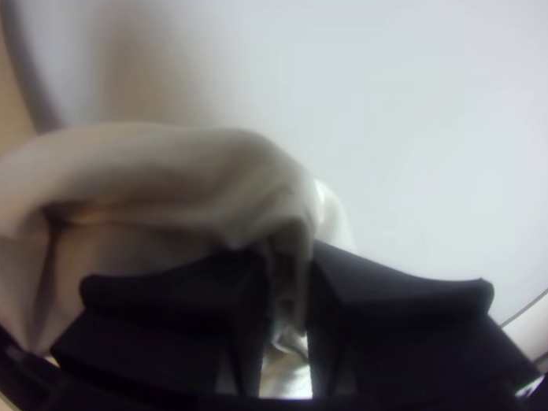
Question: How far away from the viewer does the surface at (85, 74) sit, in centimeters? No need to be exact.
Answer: ~35 centimeters.

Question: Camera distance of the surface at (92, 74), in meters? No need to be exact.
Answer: ~0.35 meters.

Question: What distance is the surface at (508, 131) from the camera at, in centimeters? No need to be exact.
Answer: ~29 centimeters.

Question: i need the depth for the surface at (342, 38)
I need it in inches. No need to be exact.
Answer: ~11 inches.

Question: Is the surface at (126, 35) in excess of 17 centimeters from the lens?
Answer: Yep.

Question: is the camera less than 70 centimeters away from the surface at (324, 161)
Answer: Yep.

